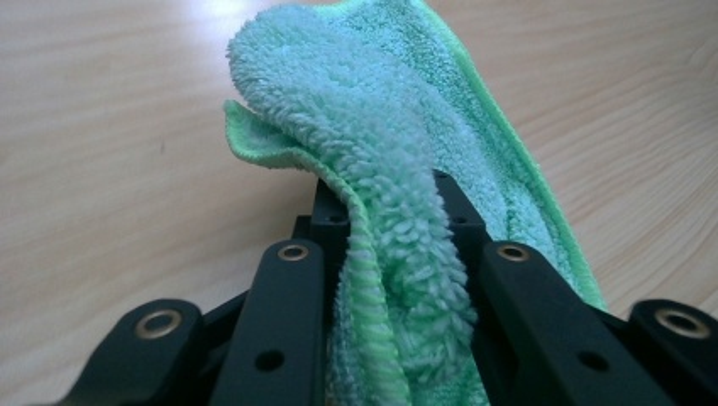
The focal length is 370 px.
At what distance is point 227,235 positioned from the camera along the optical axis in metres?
0.185

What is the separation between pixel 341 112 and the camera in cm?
10.3

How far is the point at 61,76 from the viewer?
237mm

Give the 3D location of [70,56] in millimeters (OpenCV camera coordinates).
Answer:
(-197, -100, 249)

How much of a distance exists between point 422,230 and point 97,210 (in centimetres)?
17.8

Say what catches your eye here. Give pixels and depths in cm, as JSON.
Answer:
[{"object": "cloth", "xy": [380, 127], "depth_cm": 10.0}]

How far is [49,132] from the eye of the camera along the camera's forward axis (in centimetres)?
21.0

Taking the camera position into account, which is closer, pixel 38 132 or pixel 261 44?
pixel 261 44

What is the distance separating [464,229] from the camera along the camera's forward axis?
8.6 cm

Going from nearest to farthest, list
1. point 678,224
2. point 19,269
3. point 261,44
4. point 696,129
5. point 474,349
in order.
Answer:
point 474,349
point 261,44
point 19,269
point 678,224
point 696,129

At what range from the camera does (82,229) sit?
7.02 inches

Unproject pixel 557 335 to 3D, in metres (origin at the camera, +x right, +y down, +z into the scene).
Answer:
(0.030, 0.020, 0.055)

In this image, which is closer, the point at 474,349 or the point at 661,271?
the point at 474,349

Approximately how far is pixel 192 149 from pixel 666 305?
219 millimetres

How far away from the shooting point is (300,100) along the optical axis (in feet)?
0.347

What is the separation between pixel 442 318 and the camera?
0.081m

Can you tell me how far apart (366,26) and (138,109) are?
0.512 feet

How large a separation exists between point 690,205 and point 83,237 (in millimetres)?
348
